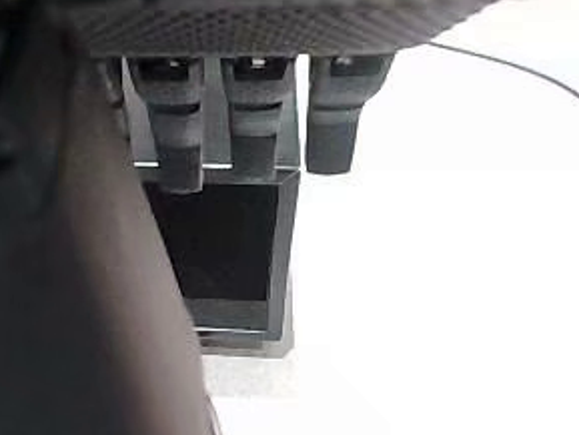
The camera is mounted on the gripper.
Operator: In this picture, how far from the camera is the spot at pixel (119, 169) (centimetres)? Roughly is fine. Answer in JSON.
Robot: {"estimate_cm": 7}
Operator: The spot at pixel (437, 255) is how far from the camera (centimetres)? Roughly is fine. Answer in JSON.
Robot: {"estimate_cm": 69}
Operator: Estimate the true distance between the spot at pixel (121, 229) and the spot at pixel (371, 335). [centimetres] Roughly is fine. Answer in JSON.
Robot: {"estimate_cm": 56}
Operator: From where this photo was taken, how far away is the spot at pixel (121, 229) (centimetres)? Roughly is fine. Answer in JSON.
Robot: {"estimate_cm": 7}
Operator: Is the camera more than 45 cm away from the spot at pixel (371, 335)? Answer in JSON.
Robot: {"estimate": true}
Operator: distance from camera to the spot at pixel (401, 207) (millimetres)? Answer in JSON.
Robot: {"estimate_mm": 746}
